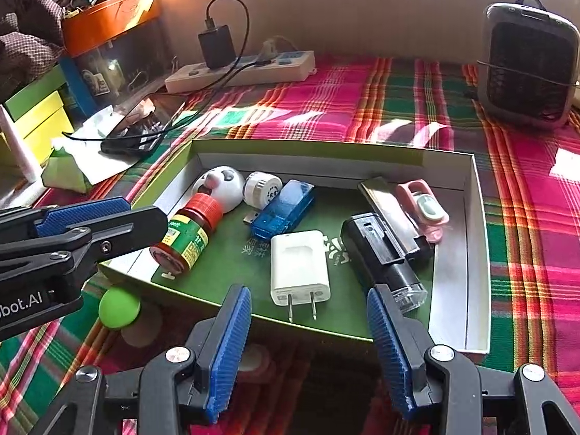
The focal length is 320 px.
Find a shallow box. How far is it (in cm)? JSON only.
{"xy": [474, 228], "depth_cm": 18.3}
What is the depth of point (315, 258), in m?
0.181
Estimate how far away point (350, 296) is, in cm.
18.3
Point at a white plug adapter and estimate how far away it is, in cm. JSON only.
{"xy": [299, 267], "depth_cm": 17.7}
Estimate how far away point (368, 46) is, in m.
0.478
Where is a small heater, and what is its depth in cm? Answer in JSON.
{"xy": [528, 65], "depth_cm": 24.3}
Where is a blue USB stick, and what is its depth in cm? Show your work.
Pixel: (284, 210)
Opposite edges: (258, 239), (310, 184)
Size in pixels = sqrt((310 - 258)**2 + (239 - 184)**2) = 76 px
Physical size ~ 5.5 cm
Depth = focal length * physical size / size in pixels = 320 * 5.5 / 76 = 23.2 cm
